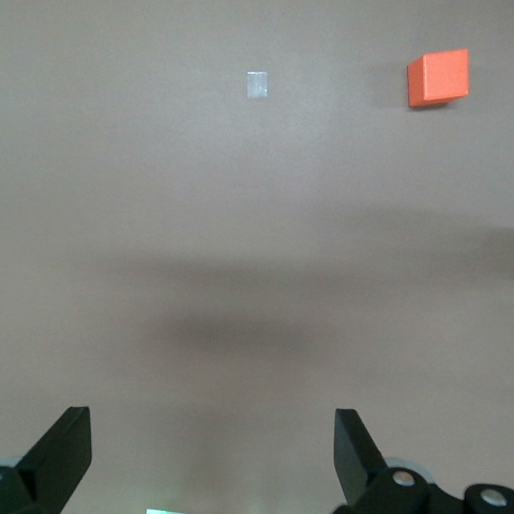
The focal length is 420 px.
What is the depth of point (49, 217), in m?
0.568
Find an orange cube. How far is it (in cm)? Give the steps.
Location: (437, 75)
Opposite edges: (435, 52), (442, 103)
Apparent size = √((442 − 435)² + (103 − 52)²) = 51 px
Actual size ≈ 5.6 cm
Distance = focal length × actual size ÷ apparent size = 420 × 5.6 ÷ 51 = 46.1 cm
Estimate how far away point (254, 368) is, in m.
0.602
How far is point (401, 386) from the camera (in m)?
0.597
